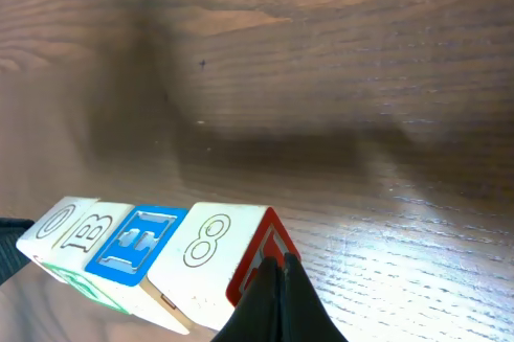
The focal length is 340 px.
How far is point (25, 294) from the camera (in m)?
0.353
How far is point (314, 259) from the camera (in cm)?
15.9
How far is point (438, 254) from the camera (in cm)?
12.8
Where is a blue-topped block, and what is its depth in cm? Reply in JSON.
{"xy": [121, 263], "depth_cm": 10.9}
